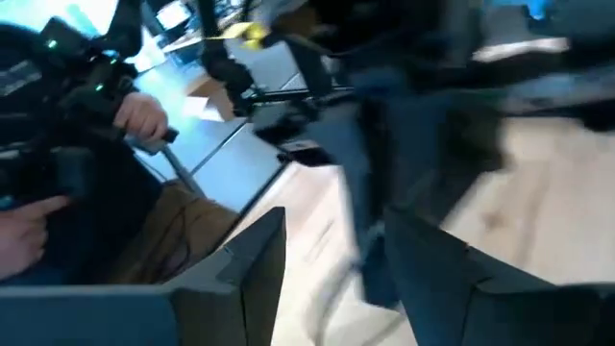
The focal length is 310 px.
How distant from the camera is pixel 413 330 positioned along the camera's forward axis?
8.4cm

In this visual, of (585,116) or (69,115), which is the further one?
(69,115)

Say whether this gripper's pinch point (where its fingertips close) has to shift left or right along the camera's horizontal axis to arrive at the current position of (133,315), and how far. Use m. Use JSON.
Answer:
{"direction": "left", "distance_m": 0.030}

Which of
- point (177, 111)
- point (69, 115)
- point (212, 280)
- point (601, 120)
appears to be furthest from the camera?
point (177, 111)

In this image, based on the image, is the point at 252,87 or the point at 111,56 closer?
the point at 111,56

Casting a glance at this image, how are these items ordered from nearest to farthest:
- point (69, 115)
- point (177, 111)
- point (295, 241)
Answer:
point (295, 241)
point (69, 115)
point (177, 111)

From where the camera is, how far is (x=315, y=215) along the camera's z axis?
0.379 m

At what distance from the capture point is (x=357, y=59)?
5.52 inches

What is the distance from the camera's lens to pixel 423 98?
12.2cm

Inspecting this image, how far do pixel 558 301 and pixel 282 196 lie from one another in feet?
1.309

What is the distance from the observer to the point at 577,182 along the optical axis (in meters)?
0.272

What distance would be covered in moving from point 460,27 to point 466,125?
43mm

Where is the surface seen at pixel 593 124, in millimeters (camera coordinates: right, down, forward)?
(111, -19, 120)

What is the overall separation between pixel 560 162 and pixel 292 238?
0.920 ft

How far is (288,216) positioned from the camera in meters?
0.397

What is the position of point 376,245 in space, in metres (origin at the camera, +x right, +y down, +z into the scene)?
(0.028, 0.029, 0.123)

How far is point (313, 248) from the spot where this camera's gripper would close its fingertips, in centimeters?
24.0

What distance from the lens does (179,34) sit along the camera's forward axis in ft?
9.472

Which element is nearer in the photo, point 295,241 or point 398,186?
point 398,186

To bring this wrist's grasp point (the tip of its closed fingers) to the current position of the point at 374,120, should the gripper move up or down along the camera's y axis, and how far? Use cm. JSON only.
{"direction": "up", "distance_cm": 4.1}

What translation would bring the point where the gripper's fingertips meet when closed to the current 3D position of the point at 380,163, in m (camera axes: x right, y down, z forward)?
(0.021, -0.022, 0.023)

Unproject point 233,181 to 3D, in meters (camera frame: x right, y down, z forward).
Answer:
(-0.489, 0.058, 2.120)

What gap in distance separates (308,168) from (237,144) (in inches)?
83.88

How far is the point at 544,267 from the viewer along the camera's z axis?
0.233m

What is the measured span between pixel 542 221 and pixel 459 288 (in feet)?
0.847

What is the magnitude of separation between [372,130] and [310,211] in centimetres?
26.2

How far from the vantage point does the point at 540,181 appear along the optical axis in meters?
0.288
